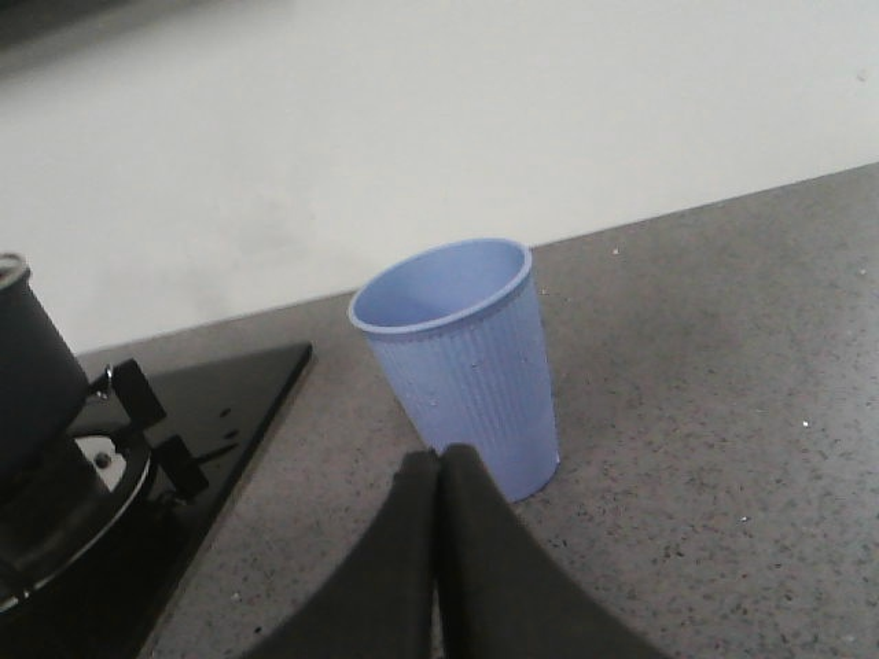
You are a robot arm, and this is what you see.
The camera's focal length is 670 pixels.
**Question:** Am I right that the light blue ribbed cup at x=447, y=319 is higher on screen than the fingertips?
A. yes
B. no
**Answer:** A

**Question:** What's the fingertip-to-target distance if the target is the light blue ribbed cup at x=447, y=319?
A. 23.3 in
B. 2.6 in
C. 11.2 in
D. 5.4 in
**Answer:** D

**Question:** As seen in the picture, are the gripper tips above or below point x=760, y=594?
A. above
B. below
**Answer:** A

